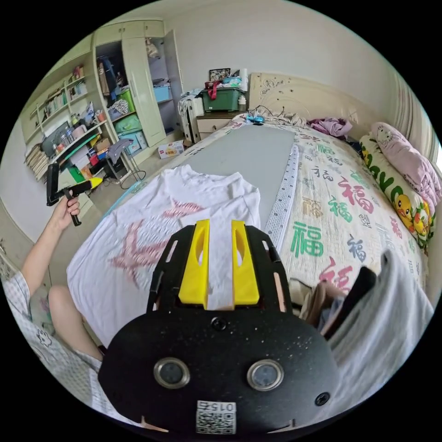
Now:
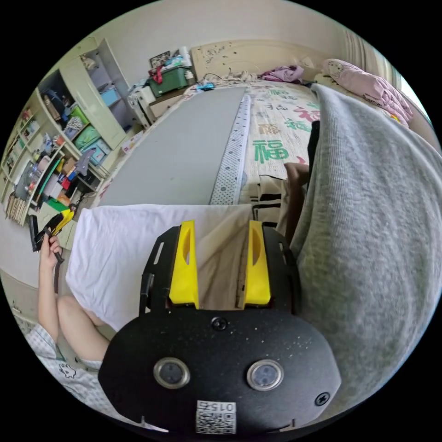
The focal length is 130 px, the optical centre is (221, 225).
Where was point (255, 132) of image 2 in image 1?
[299, 209]
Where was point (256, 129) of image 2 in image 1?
[300, 205]
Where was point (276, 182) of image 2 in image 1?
[303, 292]
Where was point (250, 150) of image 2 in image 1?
[288, 236]
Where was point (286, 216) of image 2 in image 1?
hidden
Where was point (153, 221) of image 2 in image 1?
hidden
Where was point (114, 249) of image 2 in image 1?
[124, 289]
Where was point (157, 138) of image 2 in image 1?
[196, 170]
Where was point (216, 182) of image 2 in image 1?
hidden
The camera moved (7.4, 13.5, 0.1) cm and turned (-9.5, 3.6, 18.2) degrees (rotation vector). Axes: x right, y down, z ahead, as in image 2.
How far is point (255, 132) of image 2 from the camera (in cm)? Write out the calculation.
Match in image 1: (299, 209)
Lens distortion: too large to triangulate
Depth ~ 37.6 cm
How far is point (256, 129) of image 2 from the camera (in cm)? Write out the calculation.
Match in image 1: (300, 205)
Lens distortion: too large to triangulate
Depth ~ 38.3 cm
